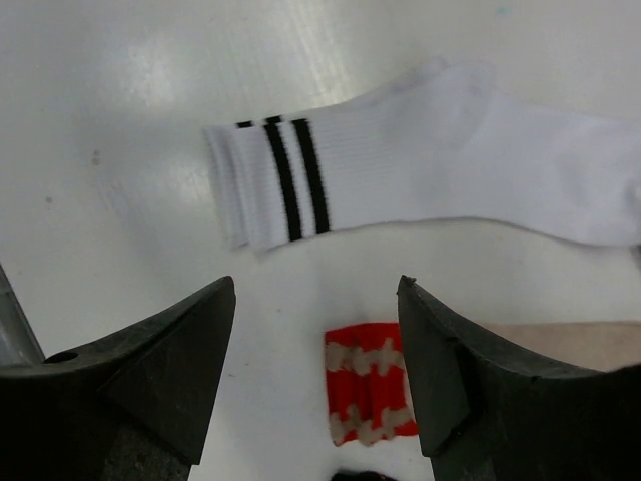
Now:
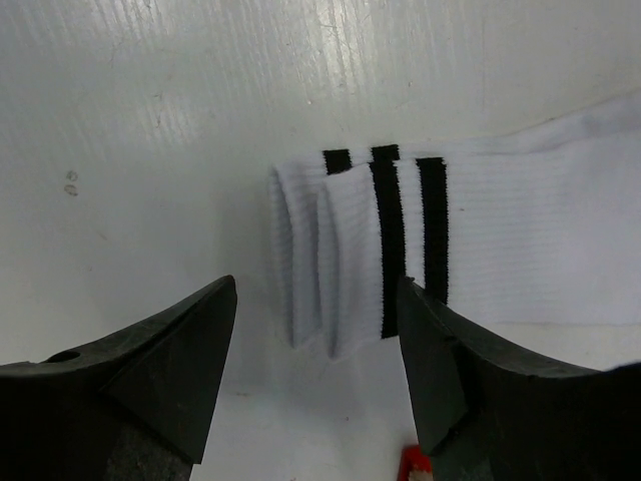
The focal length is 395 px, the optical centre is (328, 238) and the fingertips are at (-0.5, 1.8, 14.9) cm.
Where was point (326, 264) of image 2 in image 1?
[244, 191]
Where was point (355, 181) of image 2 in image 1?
[254, 135]
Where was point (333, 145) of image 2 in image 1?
[242, 119]
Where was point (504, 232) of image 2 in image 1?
[356, 160]
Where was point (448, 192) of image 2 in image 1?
[313, 138]
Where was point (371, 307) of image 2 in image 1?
[277, 217]
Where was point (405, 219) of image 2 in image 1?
[289, 157]
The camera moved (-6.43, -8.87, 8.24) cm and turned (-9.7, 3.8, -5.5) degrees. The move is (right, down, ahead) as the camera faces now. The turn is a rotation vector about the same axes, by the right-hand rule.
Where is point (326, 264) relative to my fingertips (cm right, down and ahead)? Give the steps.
Match in image 1: (244, 191)
Lens distortion: small
With the camera's turn undone = (244, 191) rotated by (9.7, -3.8, 5.5) degrees = (221, 110)
Disparity in y = 110 − 264 = -154 px
Pixels from centre = 110 − 238 = -128 px
Depth = (focal length × move down − pixels from centre × move ahead) / disparity = (395 × (-8.87) − (-128) × 8.24) / (-154) = (-3503.65 − (-1054.72)) / (-154) = -2448.93 / (-154) = 15.9 cm
Right of the camera = (x − centre x) × depth / focal length = (326 − 328) × 15.9 / 395 = -0.1 cm
Down from the camera = (y − centre y) × depth / focal length = (264 − 238) × 15.9 / 395 = 1.0 cm
Offset = (right, down, depth) − fingertips = (-0.1, 1.0, 15.9) − (-0.5, 1.8, 14.9) = (0.4, -0.8, 1.0) cm
Between the fingers? maybe
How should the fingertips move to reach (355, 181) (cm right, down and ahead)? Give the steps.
Match in image 1: (254, 135)
Lens distortion: small
With the camera's turn undone = (254, 135) rotated by (9.7, -3.8, 5.5) degrees = (235, 49)
Disparity in y = 49 − 181 = -132 px
Pixels from centre = 49 − 238 = -189 px
Depth = (focal length × move down − pixels from centre × move ahead) / disparity = (395 × (-8.87) − (-189) × 8.24) / (-132) = (-3503.65 − (-1557.36)) / (-132) = -1946.29 / (-132) = 14.7 cm
Right of the camera = (x − centre x) × depth / focal length = (355 − 328) × 14.7 / 395 = 1.0 cm
Down from the camera = (y − centre y) × depth / focal length = (181 − 238) × 14.7 / 395 = -2.1 cm
Offset = (right, down, depth) − fingertips = (1.0, -2.1, 14.7) − (-0.5, 1.8, 14.9) = (1.5, -3.9, -0.2) cm
Between the fingers? no
